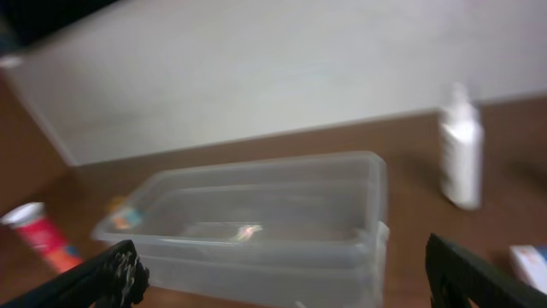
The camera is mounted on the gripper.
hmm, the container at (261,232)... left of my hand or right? I'd say left.
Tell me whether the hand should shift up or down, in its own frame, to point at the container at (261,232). The gripper should go down.
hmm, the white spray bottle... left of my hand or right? I'd say right.
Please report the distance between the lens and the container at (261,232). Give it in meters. Maybe 0.384 m.
